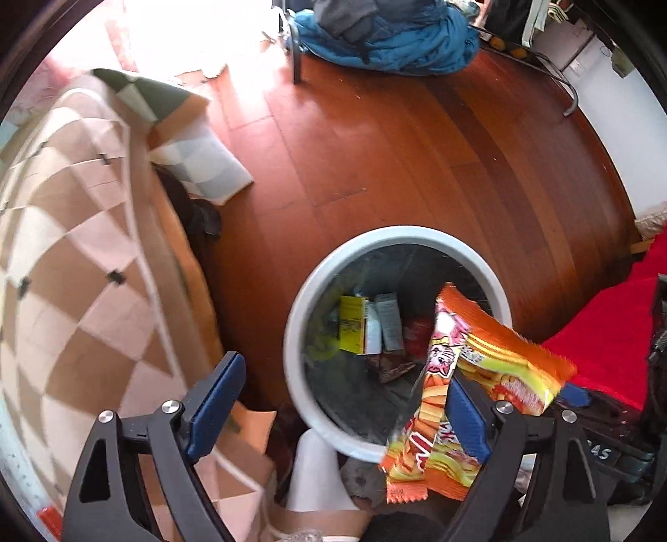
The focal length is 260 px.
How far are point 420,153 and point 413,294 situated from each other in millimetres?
393

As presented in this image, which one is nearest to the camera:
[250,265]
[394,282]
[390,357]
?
[394,282]

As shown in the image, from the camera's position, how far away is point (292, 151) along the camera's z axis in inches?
21.60

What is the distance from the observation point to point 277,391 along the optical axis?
48.2 cm

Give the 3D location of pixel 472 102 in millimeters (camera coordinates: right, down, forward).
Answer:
(465, -609, 614)

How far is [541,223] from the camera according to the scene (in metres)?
0.572

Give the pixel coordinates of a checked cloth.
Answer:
(62, 249)

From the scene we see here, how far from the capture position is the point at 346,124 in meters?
0.567

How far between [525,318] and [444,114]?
0.625 meters

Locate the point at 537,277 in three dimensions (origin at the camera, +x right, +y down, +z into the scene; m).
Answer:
(0.566, -0.015, 0.548)

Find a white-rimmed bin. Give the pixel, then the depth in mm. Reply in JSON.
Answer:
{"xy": [396, 233], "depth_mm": 248}

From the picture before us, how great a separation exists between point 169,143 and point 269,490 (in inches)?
18.42

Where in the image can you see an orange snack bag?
(479, 375)

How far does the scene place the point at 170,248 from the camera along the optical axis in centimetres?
23.1

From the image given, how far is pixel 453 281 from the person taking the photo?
0.982ft

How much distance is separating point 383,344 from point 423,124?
59.0 centimetres

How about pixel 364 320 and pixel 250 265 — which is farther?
pixel 250 265

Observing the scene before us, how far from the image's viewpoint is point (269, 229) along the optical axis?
52.2 cm

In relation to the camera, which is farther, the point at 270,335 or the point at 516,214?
the point at 516,214

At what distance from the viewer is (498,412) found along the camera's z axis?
0.066 m
